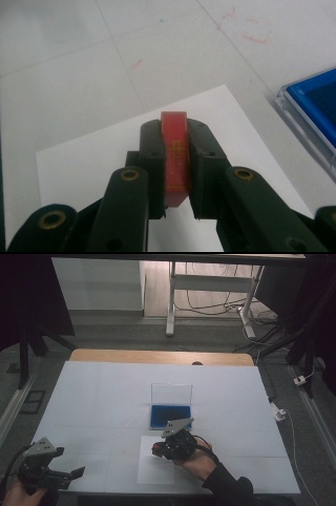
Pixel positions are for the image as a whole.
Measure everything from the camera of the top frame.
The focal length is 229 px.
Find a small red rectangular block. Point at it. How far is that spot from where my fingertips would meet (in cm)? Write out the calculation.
Where the fingertips would meet: pixel (169, 139), depth ~ 11.2 cm
Small red rectangular block: pixel (176, 157), depth ~ 8.9 cm
Ahead = object depth - fingertip depth = 8.9 - 11.2 = -2.3 cm
Right of the fingertips ~ 0.1 cm
Down from the fingertips ~ 0.6 cm
Total distance = sqrt(ahead**2 + right**2 + down**2) = sqrt((-2.3)**2 + 0.1**2 + 0.6**2) = 2.4 cm
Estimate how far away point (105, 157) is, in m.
0.155
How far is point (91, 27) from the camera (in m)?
0.218
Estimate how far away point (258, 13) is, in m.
0.206
